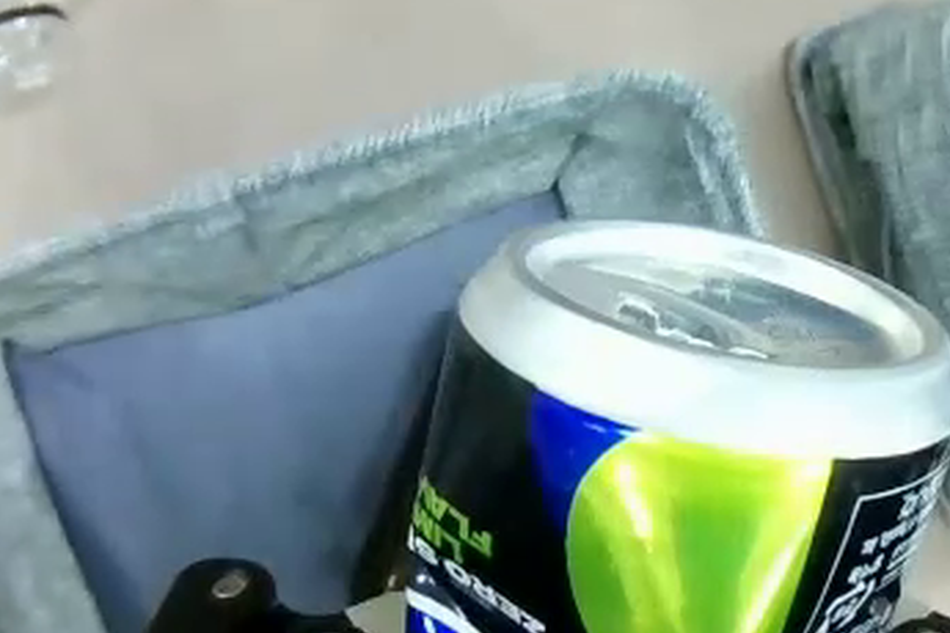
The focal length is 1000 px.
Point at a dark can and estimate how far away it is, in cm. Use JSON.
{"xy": [687, 460], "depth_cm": 8.8}
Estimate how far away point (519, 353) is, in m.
0.095
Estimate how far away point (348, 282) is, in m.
0.358
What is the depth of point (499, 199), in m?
0.359
